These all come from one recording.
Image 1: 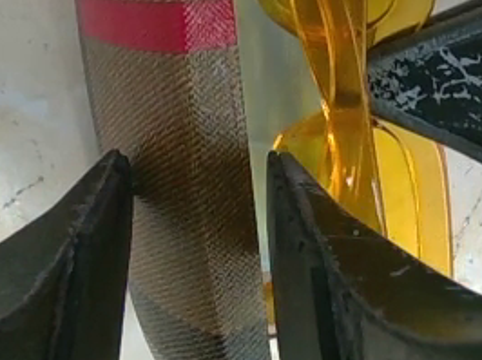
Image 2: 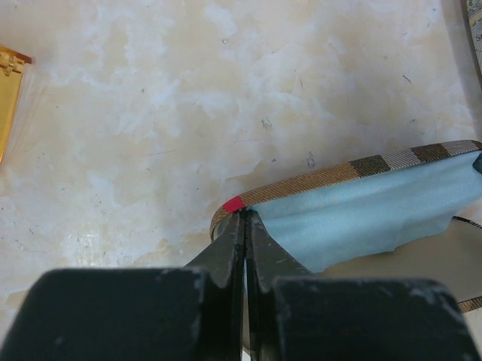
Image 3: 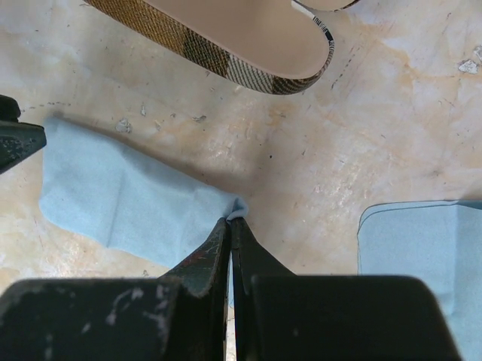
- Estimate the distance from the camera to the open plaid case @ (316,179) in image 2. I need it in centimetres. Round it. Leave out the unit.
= 14
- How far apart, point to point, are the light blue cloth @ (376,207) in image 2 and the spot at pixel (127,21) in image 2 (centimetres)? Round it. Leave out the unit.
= 19
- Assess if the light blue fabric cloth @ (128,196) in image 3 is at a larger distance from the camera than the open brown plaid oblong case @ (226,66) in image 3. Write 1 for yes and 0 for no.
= 1
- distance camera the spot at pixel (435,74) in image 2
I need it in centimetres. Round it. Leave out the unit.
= 21
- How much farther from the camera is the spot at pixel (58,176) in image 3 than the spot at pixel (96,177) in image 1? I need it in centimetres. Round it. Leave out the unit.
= 5
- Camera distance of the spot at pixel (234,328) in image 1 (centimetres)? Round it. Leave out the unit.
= 15
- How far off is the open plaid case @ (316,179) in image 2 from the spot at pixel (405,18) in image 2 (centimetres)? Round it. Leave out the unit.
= 16
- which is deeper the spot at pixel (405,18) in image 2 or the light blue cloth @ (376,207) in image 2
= spot at pixel (405,18) in image 2
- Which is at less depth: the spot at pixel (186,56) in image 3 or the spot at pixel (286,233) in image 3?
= spot at pixel (186,56) in image 3
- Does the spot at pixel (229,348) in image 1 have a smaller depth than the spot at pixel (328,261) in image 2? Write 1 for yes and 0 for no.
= 1
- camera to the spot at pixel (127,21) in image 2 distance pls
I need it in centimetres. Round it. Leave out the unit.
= 19
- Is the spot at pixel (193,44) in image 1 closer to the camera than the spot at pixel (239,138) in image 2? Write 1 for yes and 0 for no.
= 1
